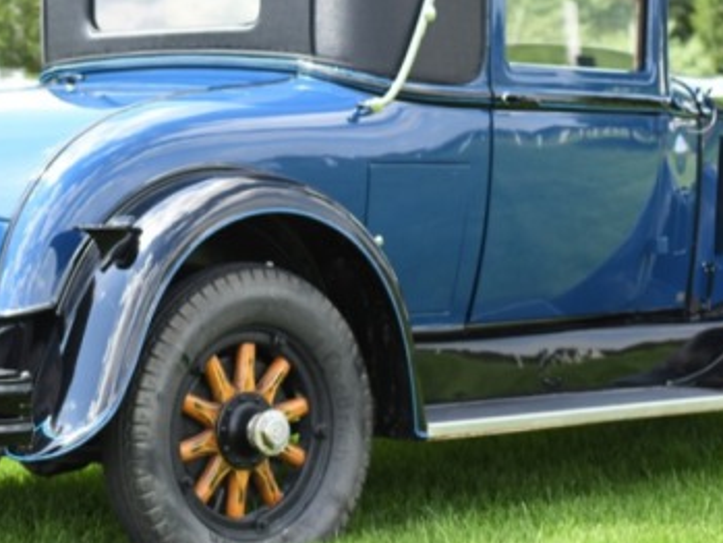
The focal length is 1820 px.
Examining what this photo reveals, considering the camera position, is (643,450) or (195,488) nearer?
(195,488)

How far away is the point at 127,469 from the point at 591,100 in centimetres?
215

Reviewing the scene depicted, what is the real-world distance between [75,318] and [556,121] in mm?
1875

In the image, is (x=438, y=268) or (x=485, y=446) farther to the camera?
(x=485, y=446)

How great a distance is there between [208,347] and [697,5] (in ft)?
137

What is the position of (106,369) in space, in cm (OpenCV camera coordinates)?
(-62, 24, 441)

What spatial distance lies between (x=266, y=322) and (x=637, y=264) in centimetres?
178

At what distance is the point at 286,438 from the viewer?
4710 millimetres

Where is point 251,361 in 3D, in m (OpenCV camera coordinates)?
(-0.29, 0.23, 4.74)

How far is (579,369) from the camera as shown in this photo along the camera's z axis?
5.79m

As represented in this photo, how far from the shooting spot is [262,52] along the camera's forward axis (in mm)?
5571

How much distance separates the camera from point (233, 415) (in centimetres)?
469

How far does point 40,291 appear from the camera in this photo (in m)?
4.55

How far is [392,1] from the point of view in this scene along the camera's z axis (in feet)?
17.8

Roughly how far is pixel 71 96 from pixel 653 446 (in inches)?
101

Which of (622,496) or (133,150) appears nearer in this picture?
(133,150)

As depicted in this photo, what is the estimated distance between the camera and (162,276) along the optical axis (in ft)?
14.7

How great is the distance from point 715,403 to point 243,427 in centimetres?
184

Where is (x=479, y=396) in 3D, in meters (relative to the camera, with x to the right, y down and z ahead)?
(0.36, 0.38, 5.52)

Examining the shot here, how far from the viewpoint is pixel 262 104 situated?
16.9 feet

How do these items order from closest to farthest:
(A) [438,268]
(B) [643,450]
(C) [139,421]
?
(C) [139,421] → (A) [438,268] → (B) [643,450]

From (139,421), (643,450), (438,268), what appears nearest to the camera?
(139,421)

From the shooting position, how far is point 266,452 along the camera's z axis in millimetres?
4707
